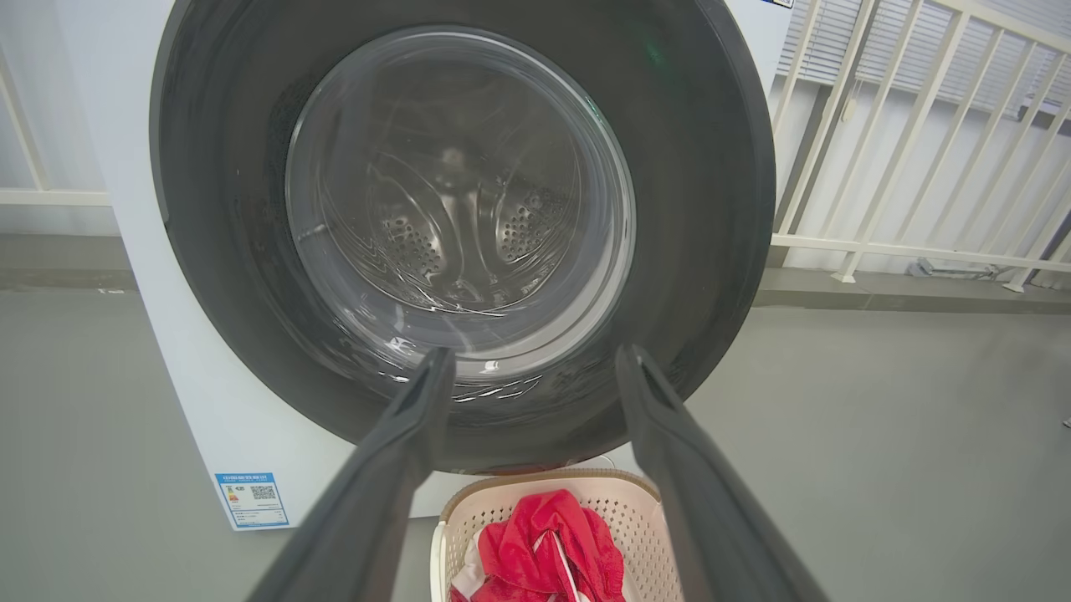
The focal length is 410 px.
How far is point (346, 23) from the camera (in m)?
0.289
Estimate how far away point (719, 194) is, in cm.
29.8
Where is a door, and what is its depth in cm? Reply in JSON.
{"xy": [694, 210], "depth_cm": 32.0}
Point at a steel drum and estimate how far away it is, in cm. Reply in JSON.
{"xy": [451, 217], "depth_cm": 42.5}
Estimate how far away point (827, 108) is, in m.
1.197
